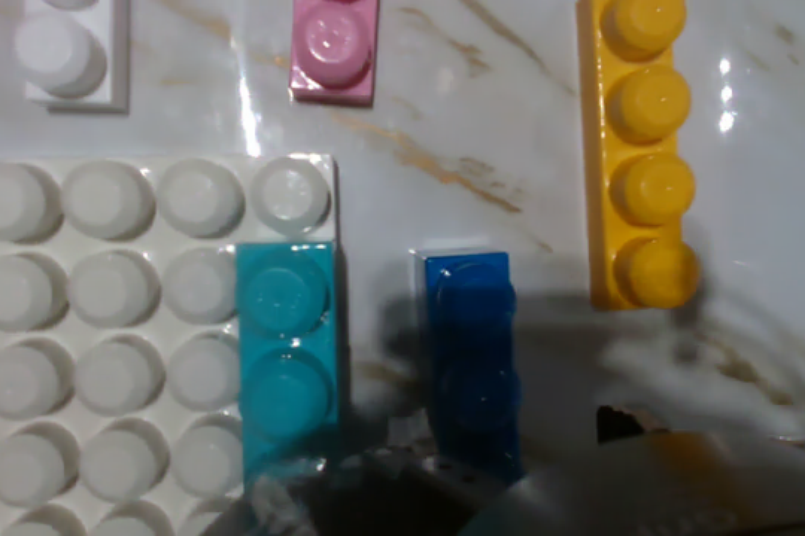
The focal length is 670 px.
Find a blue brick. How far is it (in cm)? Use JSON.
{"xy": [285, 270], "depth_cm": 21.4}
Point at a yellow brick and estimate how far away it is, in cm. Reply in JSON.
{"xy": [635, 94], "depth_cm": 24.9}
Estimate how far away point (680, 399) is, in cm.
29.6
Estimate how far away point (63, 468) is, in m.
0.244
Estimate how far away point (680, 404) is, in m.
0.296
